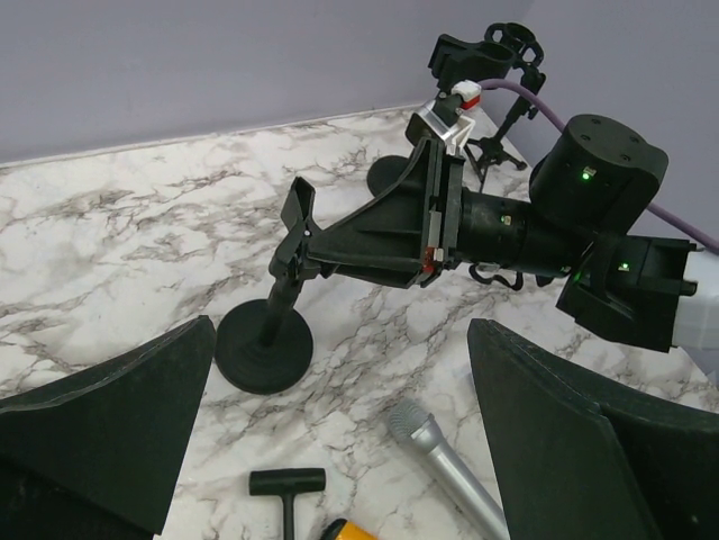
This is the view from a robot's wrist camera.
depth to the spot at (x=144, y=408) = 102 millimeters
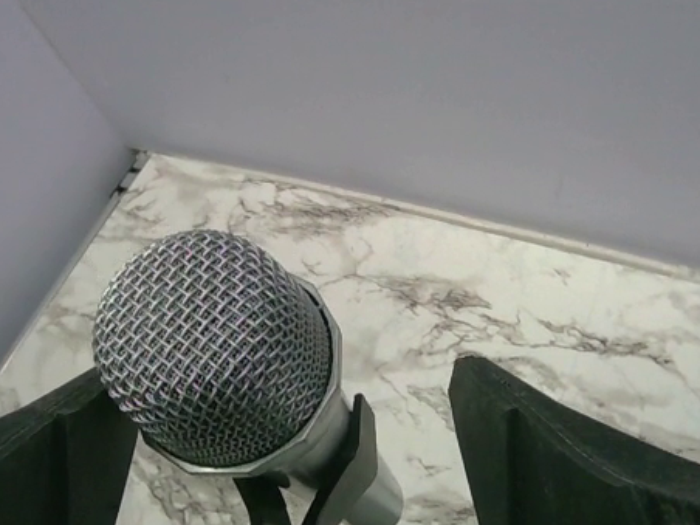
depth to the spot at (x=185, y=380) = 107 millimeters
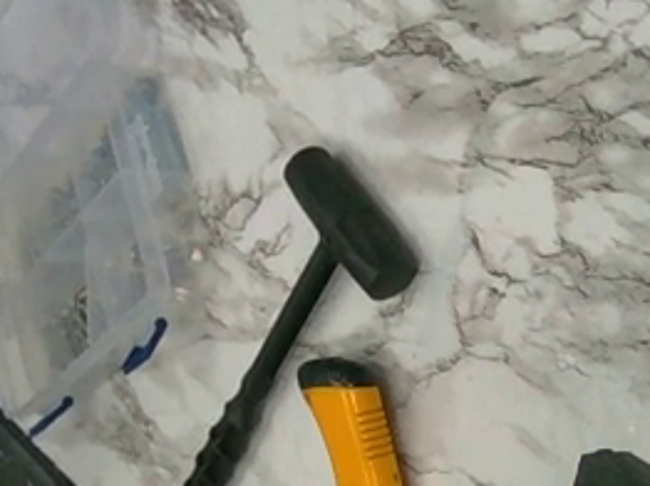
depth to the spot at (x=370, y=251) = 374 millimeters
